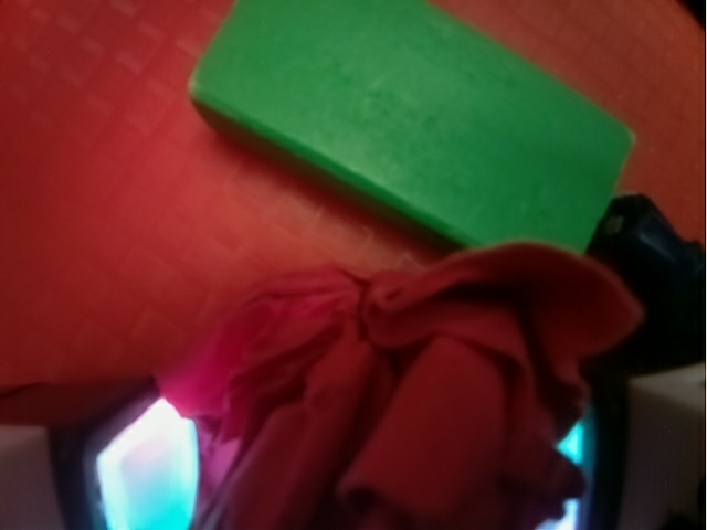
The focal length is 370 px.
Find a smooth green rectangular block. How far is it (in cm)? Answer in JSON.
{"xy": [415, 110], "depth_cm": 5.0}
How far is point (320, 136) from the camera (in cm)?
4.9
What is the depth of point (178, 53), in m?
0.062
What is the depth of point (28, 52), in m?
0.061
